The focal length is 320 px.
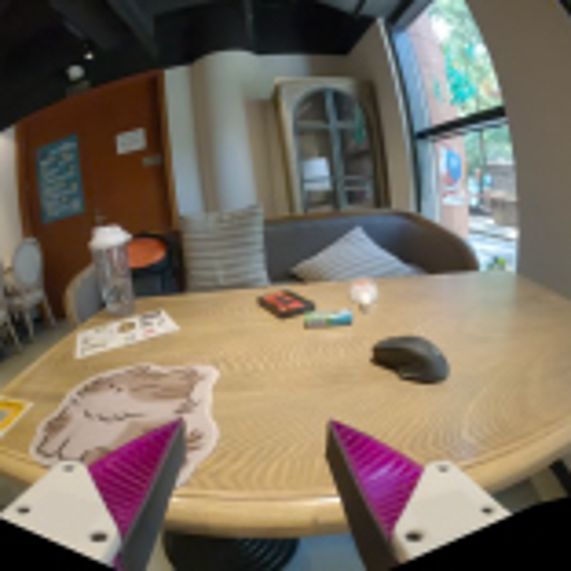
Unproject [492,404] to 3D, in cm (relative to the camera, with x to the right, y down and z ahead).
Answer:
(24.6, 13.1, 29.5)

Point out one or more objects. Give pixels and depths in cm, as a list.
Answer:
- small box (287, 309): 62.5 cm
- magazine (126, 334): 59.3 cm
- round wooden table (283, 375): 42.1 cm
- dark grey mouse (411, 356): 37.6 cm

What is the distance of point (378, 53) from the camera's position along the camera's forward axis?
76.93 inches

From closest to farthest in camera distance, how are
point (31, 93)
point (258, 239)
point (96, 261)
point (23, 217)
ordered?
point (96, 261) → point (258, 239) → point (31, 93) → point (23, 217)

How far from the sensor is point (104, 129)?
2555 mm

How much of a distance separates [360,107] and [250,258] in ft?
5.812

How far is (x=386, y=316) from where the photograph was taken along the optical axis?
584 millimetres

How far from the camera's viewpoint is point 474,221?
5.618 ft

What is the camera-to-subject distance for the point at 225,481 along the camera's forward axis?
0.242m

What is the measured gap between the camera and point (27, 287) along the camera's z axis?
2.437 meters

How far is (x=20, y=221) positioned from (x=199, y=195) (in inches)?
83.19

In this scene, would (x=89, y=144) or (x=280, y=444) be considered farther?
(x=89, y=144)

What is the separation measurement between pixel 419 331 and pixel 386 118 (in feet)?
7.611

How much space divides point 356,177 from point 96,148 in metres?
2.518

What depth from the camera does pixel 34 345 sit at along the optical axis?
7.621 feet

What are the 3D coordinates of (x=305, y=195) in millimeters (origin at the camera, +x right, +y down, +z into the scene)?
(174, -736, 2562)

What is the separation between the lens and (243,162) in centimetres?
265.8

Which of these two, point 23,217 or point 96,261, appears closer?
point 96,261
